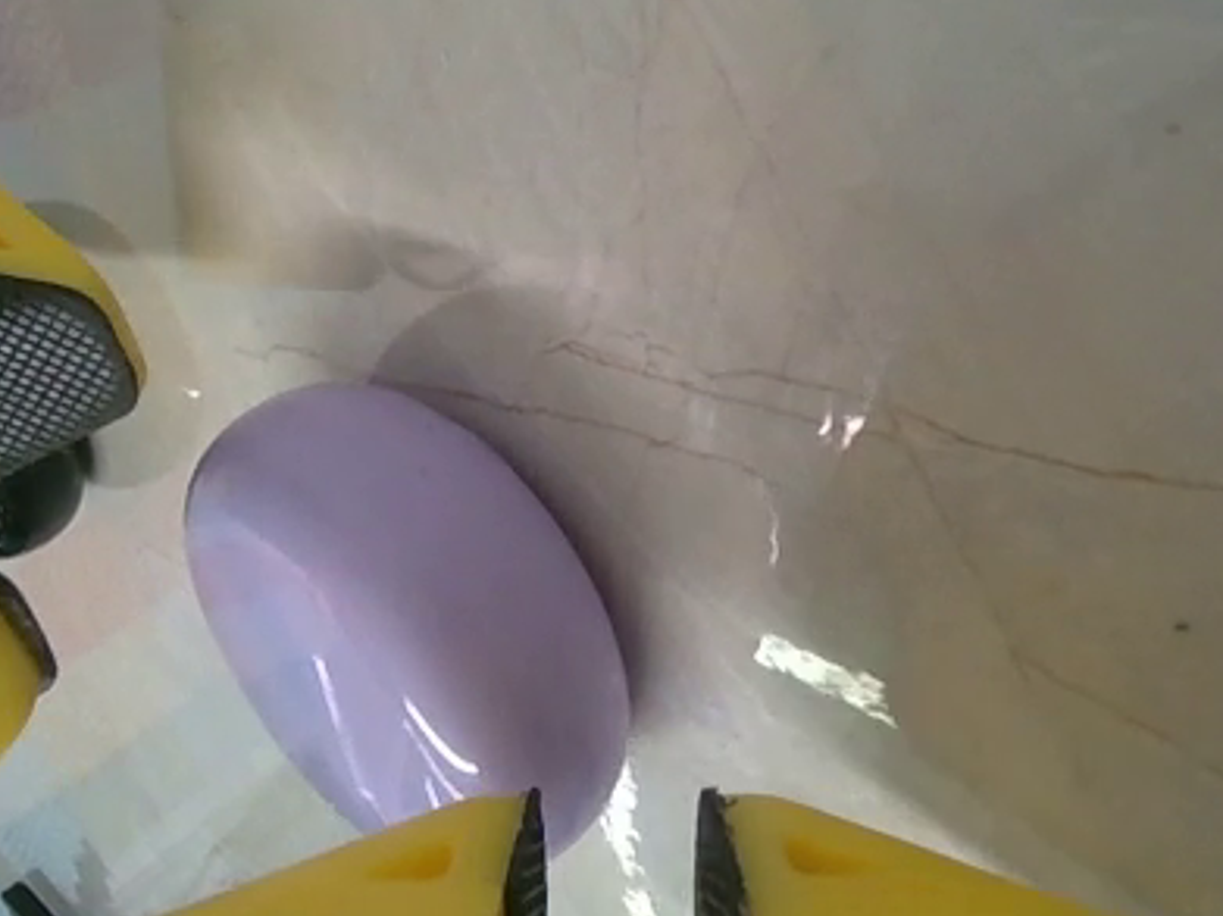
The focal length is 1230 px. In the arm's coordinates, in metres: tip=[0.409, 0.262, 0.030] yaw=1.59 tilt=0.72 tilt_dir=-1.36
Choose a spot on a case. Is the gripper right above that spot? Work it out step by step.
Case: at (411, 614)
Going straight down, the gripper lands at: (748, 727)
Offset right in the picture ≈ -0.021 m
Offset up in the picture ≈ 0.013 m
Picture right, in the arm's axes = (cos(yaw), sin(yaw)) = (cos(1.59), sin(1.59)) = (-0.019, 1.000)
Picture up, in the arm's axes = (-sin(yaw), cos(yaw)) = (-1.000, -0.019)
Move = offset right * picture right + offset up * picture up = -0.021 * (-0.019, 1.000) + 0.013 * (-1.000, -0.019) = (-0.013, -0.021) m
New position = tip + move = (0.409, 0.262) + (-0.013, -0.021) = (0.396, 0.241) m
Length of the move = sqrt((-0.013)^2 + (-0.021)^2) = 0.025 m
Lined up (within 0.02 m)? 0.025 >= 0.02, so no
